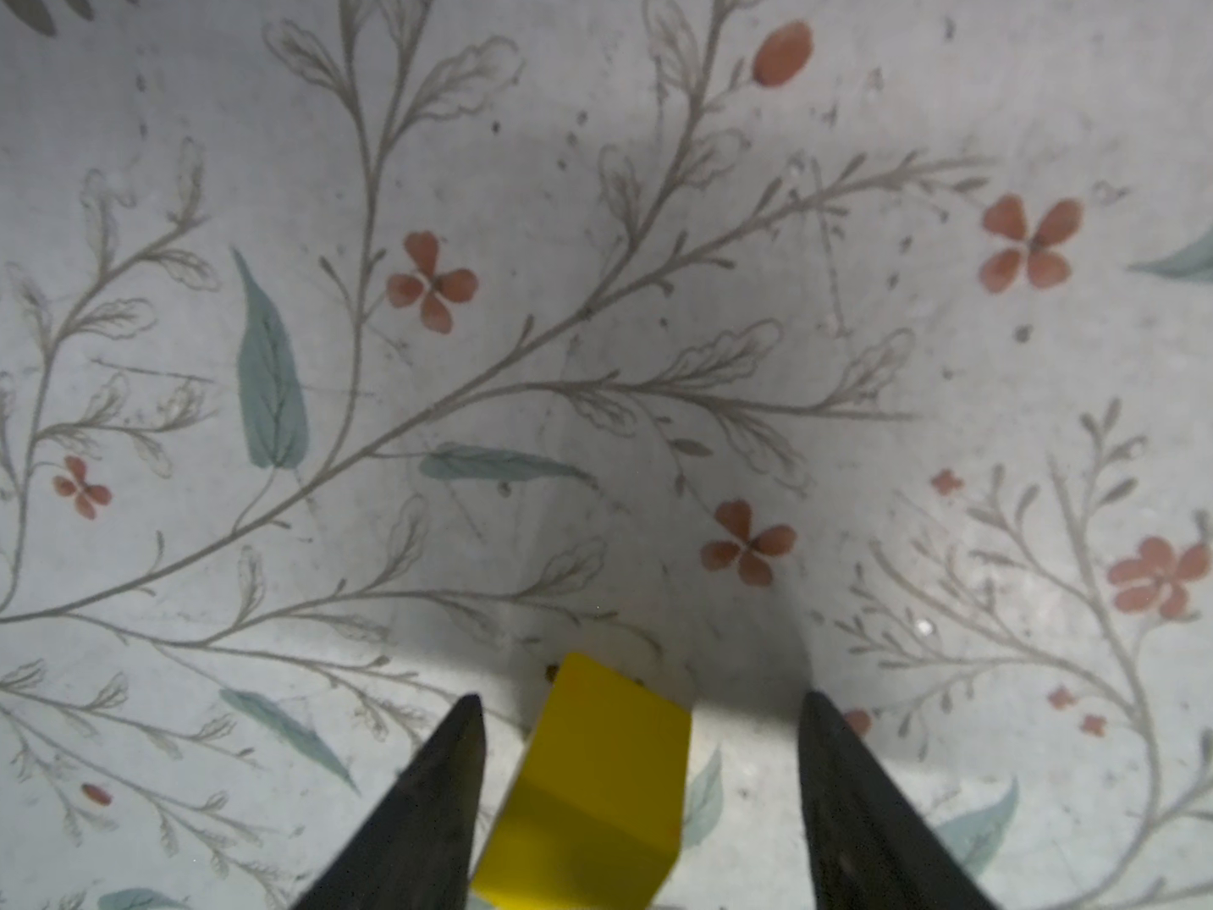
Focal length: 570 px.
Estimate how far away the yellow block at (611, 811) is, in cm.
8.1
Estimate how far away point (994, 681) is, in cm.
9.0
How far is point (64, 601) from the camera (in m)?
0.122
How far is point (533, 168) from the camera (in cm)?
8.1
